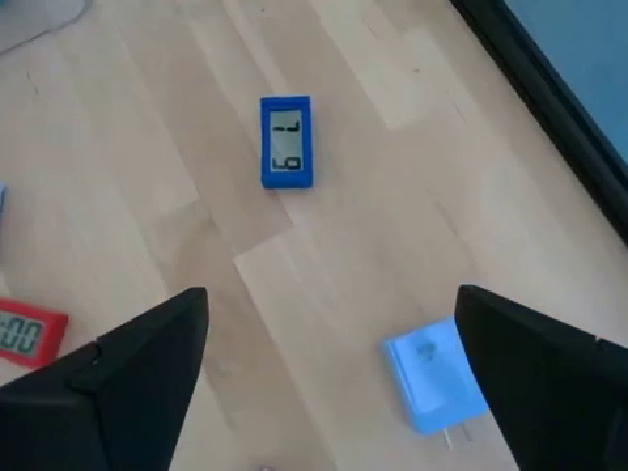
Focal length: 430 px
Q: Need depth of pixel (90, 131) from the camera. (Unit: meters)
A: 0.299m
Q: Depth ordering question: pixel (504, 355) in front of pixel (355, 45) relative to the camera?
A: Yes
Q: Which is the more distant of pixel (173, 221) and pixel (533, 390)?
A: Pixel (173, 221)
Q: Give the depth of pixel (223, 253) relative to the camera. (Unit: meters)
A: 0.283m
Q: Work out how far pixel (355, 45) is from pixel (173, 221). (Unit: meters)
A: 0.189m
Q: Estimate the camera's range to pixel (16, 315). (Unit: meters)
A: 0.259m
